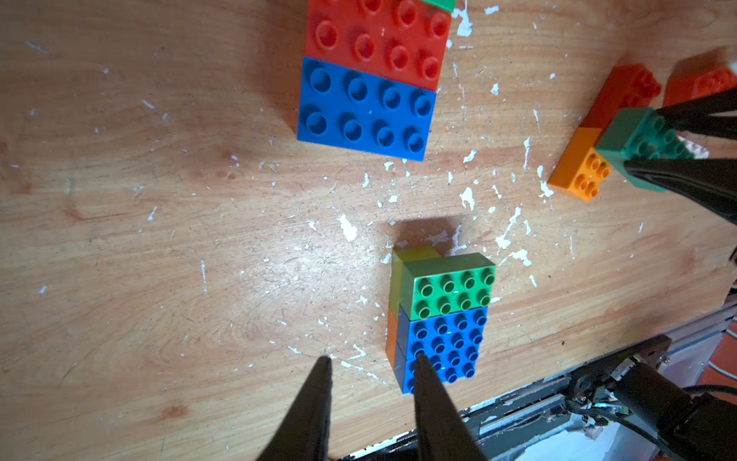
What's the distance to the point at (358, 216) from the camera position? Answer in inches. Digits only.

7.0

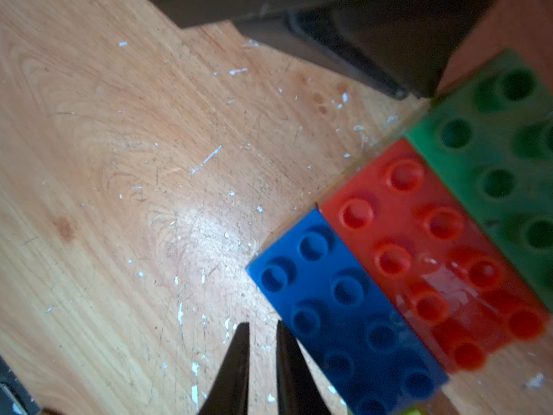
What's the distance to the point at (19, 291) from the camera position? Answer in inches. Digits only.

6.1

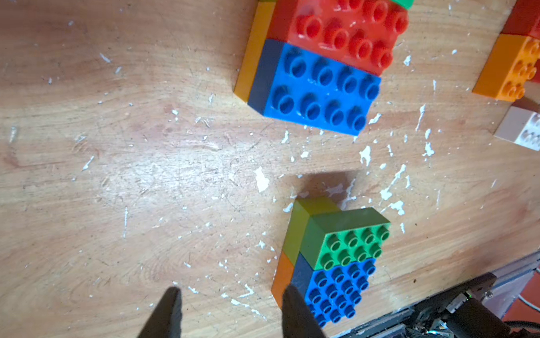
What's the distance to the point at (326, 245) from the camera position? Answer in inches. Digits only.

7.8

